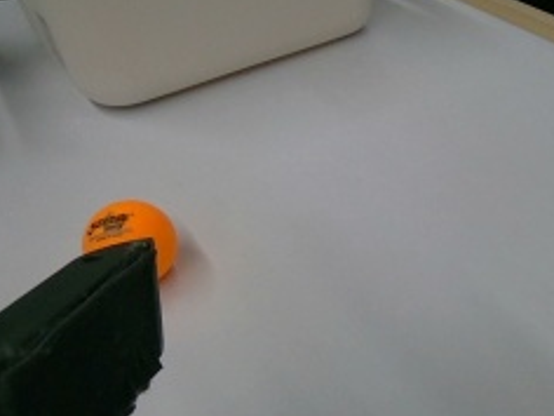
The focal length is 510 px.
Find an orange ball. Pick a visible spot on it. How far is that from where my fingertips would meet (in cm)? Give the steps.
Where the fingertips would meet: pixel (396, 245), depth: about 11.2 cm
Orange ball: pixel (130, 222), depth: about 21.9 cm
Ahead = object depth - fingertip depth = 21.9 - 11.2 = 10.7 cm
Right of the fingertips: about -10.6 cm
Down from the fingertips: about -0.4 cm
Straight-line distance = sqrt(ahead^2 + right^2 + down^2) = sqrt(10.7^2 + (-10.6)^2 + (-0.4)^2) = 15.1 cm
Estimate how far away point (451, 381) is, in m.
0.207
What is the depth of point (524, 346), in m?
0.219
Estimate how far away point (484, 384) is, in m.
0.206
